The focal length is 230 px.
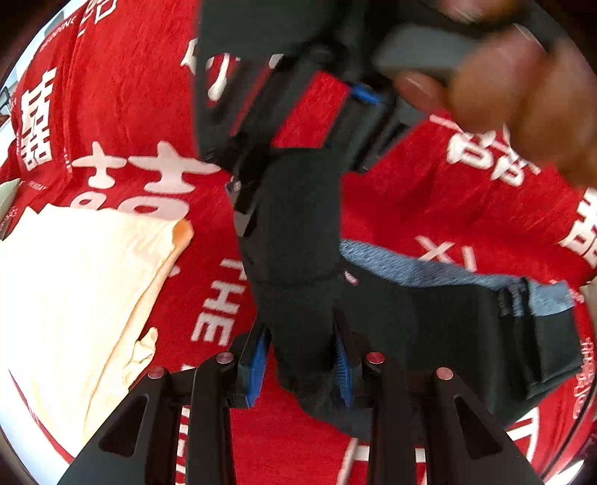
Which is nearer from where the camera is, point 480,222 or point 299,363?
point 299,363

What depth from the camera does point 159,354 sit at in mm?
163

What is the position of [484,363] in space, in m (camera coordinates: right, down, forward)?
(0.195, 0.116, 0.165)

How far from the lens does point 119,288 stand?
7.42 inches

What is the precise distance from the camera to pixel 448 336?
7.67 inches

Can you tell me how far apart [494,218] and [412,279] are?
7.41 inches

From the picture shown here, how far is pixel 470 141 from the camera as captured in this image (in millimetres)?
200

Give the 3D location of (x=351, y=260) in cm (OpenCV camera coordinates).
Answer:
(5.3, 0.6, 23.8)

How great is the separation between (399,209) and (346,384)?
27.6 centimetres

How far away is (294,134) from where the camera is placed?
0.248 metres

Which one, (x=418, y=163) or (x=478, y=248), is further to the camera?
(x=478, y=248)

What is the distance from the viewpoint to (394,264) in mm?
235

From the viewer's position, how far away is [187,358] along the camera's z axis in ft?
0.547

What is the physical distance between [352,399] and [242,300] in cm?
16.0

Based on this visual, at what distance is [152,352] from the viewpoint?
16.1cm

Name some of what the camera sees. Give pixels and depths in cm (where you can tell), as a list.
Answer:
- red cloth (448, 216): 28.1 cm
- folded peach cloth (75, 299)
- grey patterned waistband (422, 267): 23.4 cm

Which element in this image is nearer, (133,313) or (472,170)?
(133,313)

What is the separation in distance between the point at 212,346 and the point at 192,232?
136 millimetres
